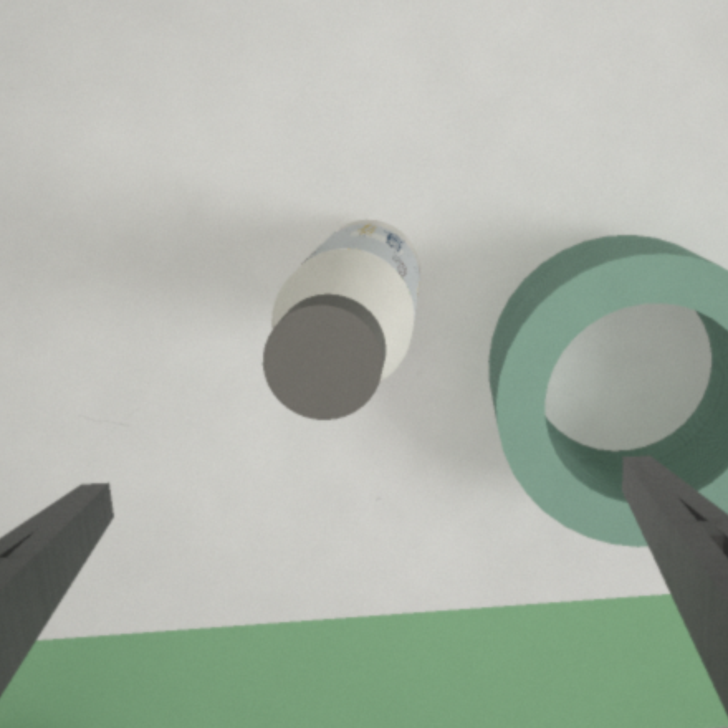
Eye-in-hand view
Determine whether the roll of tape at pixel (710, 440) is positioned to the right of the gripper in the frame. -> Yes.
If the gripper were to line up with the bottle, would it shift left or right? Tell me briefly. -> Easy: left.
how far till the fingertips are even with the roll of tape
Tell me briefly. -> 16.8 cm from the fingertips.
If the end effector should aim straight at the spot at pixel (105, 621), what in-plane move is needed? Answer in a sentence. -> Translate 13.4 cm to the left and 16.6 cm down.
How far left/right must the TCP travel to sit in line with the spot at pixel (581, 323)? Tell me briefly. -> 6.5 cm to the right or so.
